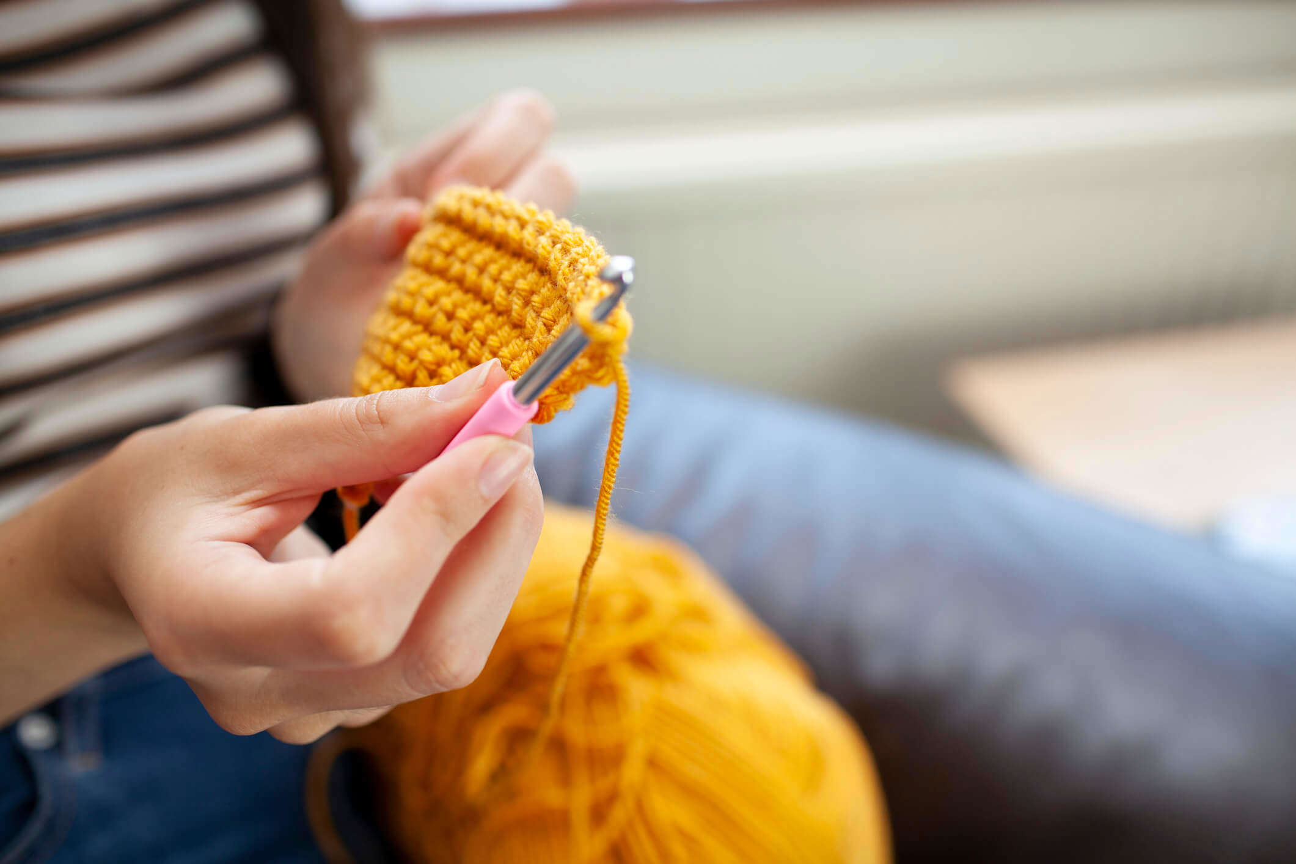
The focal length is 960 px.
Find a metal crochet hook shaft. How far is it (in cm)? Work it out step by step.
Location: (543, 367)
Opposite edges: (447, 450), (634, 261)
Size in pixels = sqrt((634 - 447)^2 + (450 - 261)^2) = 266 px
Physical size ≈ 5.6 cm
Distance = focal length * physical size / size in pixels = 960 * 5.6 / 266 = 20.2 cm
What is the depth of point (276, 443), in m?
0.217
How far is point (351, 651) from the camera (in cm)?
18.6
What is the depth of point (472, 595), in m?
0.210
